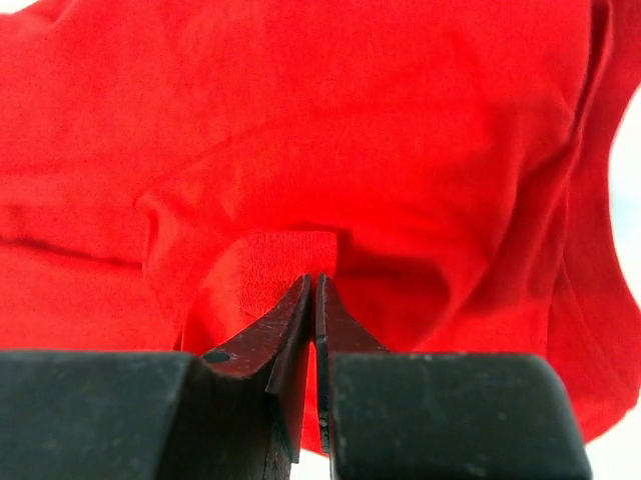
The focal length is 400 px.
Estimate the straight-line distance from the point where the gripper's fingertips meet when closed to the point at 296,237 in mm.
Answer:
26

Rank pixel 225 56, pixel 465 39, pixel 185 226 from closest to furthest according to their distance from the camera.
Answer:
pixel 465 39 < pixel 225 56 < pixel 185 226

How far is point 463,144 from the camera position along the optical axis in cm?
15.4

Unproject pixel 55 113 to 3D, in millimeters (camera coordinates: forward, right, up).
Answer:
(197, -139, 63)

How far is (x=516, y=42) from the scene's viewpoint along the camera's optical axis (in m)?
0.14

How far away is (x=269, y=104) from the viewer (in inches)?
6.58

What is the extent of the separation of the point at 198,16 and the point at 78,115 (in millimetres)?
83

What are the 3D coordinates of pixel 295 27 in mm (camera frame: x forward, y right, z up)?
(156, -13, 84)

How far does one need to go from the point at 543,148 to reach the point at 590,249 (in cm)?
5.2

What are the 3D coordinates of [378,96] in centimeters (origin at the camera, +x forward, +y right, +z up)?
(15.7, 2.0, 5.7)

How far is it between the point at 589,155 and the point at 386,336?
114mm

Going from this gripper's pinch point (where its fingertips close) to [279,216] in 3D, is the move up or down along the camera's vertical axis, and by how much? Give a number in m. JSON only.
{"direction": "up", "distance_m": 0.028}

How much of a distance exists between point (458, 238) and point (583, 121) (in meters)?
0.06

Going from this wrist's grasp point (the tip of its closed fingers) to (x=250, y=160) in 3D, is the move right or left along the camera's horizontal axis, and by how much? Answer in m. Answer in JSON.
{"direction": "left", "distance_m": 0.029}

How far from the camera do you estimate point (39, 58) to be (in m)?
0.18

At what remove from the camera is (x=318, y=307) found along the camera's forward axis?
0.11 metres

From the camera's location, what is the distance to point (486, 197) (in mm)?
160

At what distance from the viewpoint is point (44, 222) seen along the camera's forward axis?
0.23 meters

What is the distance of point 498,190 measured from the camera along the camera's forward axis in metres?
0.16

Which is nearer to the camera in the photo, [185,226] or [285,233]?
[285,233]

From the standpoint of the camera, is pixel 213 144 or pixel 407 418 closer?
pixel 407 418

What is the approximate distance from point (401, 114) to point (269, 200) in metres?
0.07

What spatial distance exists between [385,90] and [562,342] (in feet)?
0.45

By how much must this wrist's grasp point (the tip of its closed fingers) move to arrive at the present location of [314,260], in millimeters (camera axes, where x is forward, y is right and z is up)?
(15, 0, 9)

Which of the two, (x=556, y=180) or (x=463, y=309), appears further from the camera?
(x=463, y=309)

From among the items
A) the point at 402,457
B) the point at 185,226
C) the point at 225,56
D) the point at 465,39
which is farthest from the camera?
the point at 185,226

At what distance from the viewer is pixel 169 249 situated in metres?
0.20
